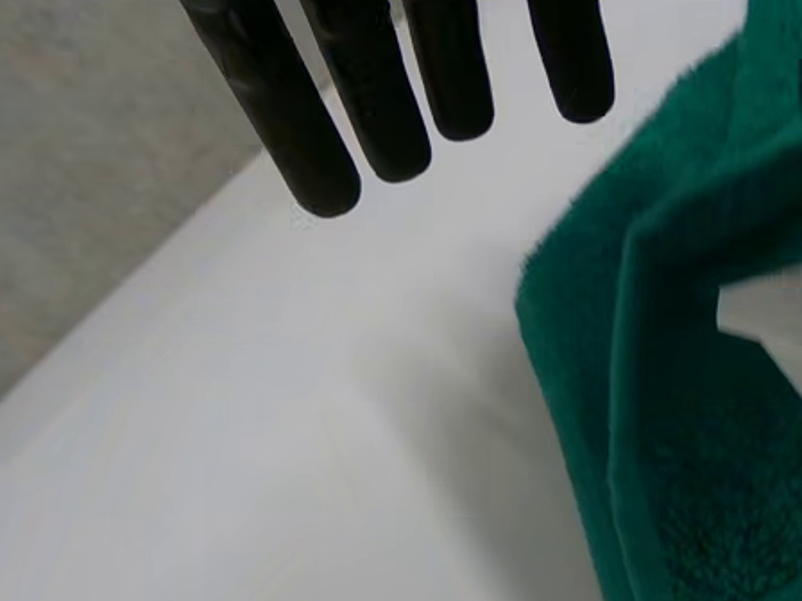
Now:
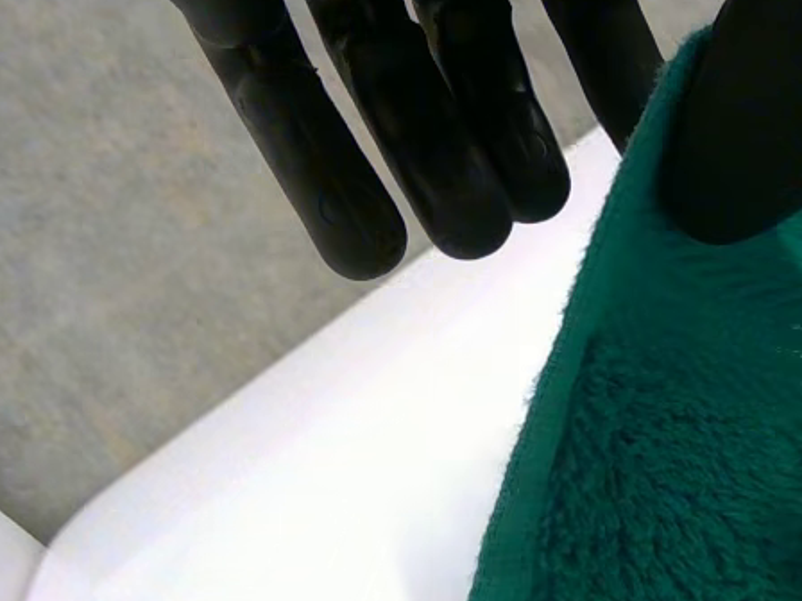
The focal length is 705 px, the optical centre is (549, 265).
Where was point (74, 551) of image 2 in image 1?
out of view
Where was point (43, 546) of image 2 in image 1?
out of view
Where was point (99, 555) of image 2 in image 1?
[16, 441]
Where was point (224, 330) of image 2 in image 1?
[111, 202]
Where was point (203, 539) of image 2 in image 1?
[116, 399]
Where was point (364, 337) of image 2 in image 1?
[263, 185]
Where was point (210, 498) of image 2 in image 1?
[121, 363]
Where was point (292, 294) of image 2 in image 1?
[180, 156]
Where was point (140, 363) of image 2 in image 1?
[23, 248]
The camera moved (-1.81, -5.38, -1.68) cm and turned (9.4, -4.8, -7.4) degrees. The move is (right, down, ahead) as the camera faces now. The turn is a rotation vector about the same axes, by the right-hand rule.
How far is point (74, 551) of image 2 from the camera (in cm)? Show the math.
Same point in image 1: out of view, so can't triangulate
Depth ≈ 51.4 cm
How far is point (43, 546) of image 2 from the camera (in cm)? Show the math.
Same point in image 1: out of view, so can't triangulate
Depth ≈ 55.2 cm
